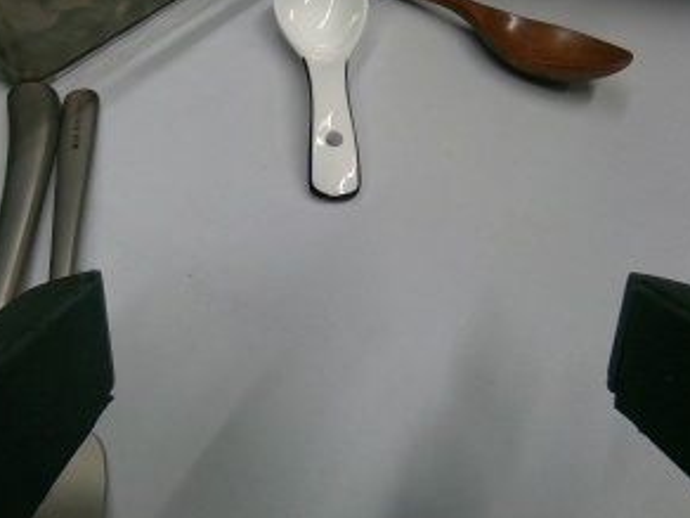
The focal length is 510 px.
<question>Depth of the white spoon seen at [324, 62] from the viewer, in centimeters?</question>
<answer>The white spoon seen at [324, 62] sits about 20.2 cm away.</answer>
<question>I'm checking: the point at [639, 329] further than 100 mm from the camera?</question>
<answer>no</answer>
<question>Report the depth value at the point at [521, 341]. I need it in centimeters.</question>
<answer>Its depth is about 14.9 cm.</answer>
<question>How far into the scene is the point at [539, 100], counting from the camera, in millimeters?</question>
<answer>It's about 223 mm away.</answer>
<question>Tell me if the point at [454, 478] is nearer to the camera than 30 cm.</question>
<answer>yes</answer>
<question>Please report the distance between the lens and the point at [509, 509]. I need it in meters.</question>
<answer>Estimated at 0.121 m.</answer>
